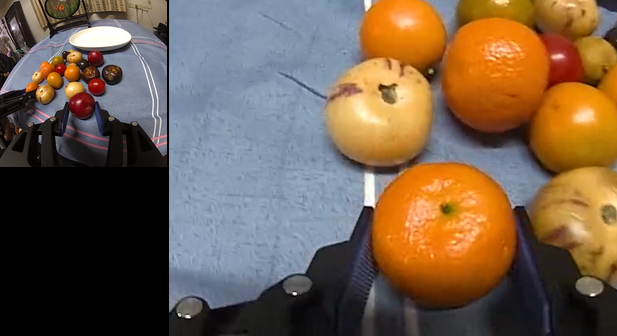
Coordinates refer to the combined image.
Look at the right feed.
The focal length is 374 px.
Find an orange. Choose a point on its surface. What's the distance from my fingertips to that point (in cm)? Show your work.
Where the fingertips would meet: pixel (441, 217), depth: about 13.1 cm
Orange: pixel (443, 232), depth: about 9.6 cm
Forward = object depth - fingertip depth = 9.6 - 13.1 = -3.5 cm
Right of the fingertips: about 0.1 cm
Down from the fingertips: about -0.5 cm
Straight-line distance = sqrt(forward^2 + right^2 + down^2) = sqrt((-3.5)^2 + 0.1^2 + (-0.5)^2) = 3.5 cm
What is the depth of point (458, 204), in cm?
10.1
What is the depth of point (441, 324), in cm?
10.5
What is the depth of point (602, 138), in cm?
13.5
